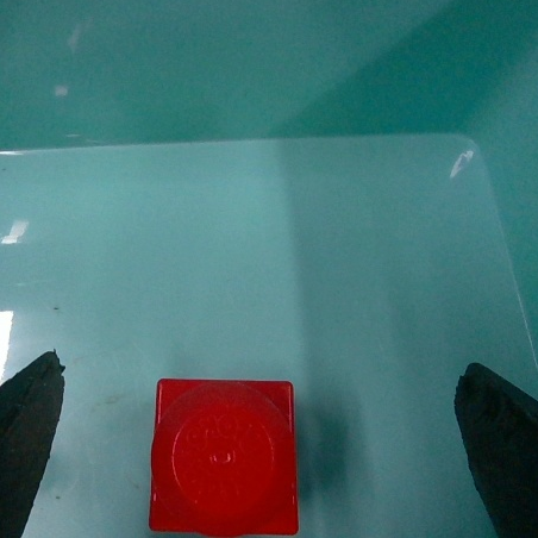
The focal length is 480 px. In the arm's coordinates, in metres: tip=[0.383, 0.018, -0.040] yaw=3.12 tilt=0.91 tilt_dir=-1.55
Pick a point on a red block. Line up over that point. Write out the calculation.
Red block: at (223, 455)
Going straight down, the gripper lands at: (254, 386)
Error right in the image ≈ -0.008 m
Error up in the image ≈ -0.016 m
Image right, in the arm's axes = (cos(yaw), sin(yaw)) = (cos(3.12), sin(3.12)) = (-1.000, 0.022)
Image up, in the arm's axes = (-sin(yaw), cos(yaw)) = (-0.022, -1.000)
Move = error right · image right + error up · image up = -0.008 · (-1.000, 0.022) + (-0.016) · (-0.022, -1.000) = (0.008, 0.016) m
Goal = tip + move = (0.383, 0.018) + (0.008, 0.016) = (0.391, 0.034) m
Distance to move = √(0.008² + 0.016²) = 0.018 m
Lined up before moving (within 0.02 m)? 0.018 < 0.02, so yes
